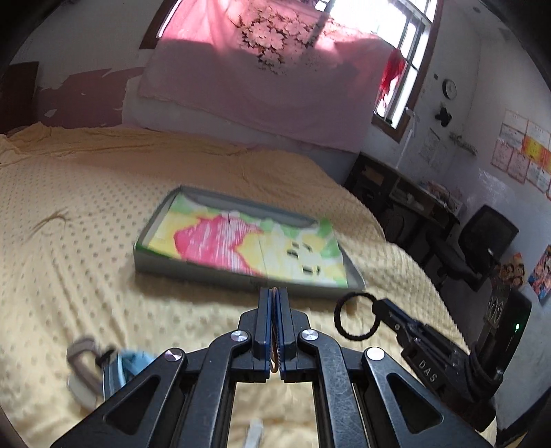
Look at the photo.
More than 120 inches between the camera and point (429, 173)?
No
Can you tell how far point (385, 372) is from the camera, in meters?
The depth is 0.049 meters.
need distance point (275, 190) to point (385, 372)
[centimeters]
My estimate is 73.7 centimeters.
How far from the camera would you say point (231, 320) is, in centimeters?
Somewhere near 22.4 centimeters.
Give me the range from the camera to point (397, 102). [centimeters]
Looks like 111.7 centimeters.
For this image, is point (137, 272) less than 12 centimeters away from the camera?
No
